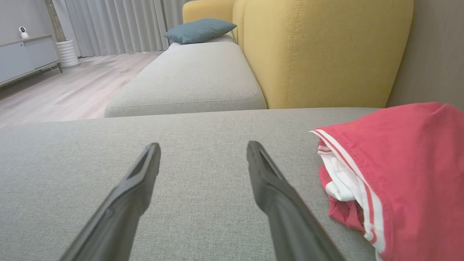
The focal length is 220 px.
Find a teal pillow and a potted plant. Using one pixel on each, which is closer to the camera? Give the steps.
Teal pillow: pixel (197, 32), depth ≈ 164.8 cm
Potted plant: pixel (65, 45), depth ≈ 301.3 cm
Compare the depths: 164.8 < 301.3
Closer to the camera: teal pillow
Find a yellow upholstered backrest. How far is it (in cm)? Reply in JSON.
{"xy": [327, 19], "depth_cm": 48.8}
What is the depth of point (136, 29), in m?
3.602
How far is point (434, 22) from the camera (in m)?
0.446
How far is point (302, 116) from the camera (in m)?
0.449
